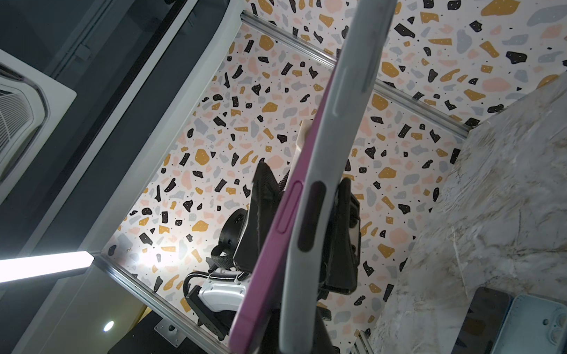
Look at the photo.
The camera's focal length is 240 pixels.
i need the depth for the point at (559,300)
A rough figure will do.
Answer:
26 cm.
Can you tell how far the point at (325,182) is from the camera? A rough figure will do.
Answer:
7 cm.
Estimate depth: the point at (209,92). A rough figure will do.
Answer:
100 cm.
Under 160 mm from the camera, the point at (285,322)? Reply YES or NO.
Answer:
YES.
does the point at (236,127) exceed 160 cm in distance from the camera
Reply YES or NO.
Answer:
NO.
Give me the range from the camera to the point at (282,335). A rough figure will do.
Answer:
7 cm.
